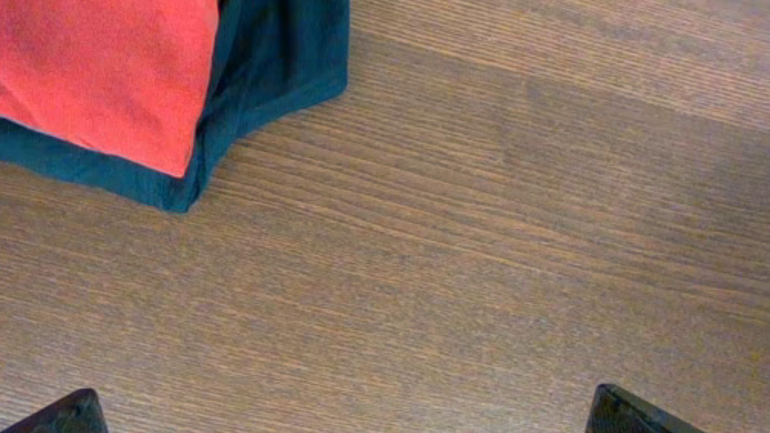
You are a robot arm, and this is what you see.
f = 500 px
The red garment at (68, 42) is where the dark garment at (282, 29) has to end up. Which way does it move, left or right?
left
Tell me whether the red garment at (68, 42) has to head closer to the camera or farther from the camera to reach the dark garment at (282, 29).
farther
